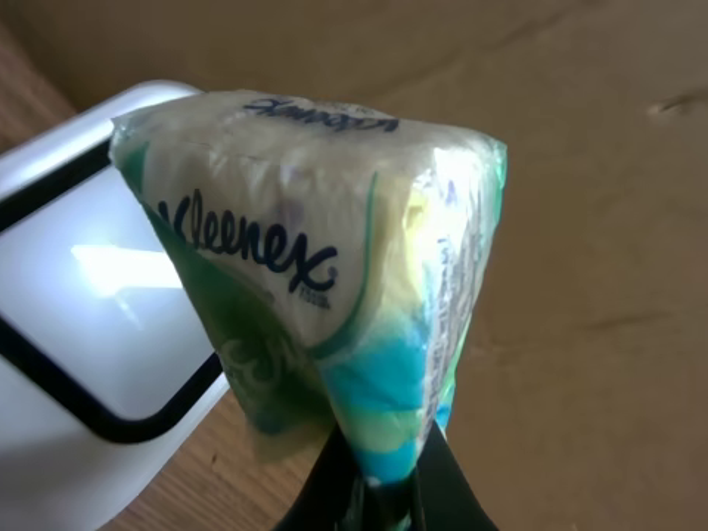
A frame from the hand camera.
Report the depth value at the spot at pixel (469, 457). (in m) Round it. 0.32
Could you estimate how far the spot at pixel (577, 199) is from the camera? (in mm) 188
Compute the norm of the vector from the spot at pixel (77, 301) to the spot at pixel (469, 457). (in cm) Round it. 27
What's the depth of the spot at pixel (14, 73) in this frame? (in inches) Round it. 8
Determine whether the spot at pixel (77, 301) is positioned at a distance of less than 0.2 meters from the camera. yes
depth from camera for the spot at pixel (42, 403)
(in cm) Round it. 12
